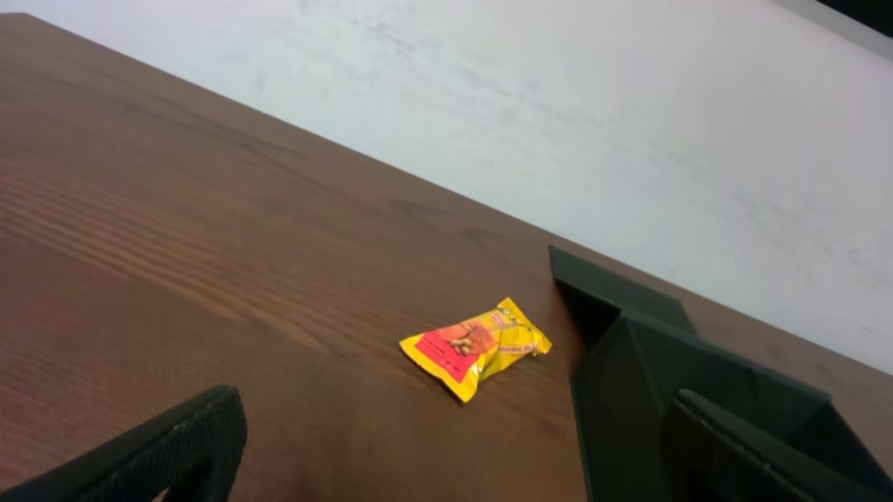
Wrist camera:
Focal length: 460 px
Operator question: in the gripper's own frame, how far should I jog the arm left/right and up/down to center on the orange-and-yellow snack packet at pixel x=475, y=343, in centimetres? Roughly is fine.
right by 2 / down by 13

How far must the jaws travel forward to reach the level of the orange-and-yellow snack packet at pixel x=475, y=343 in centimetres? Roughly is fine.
20

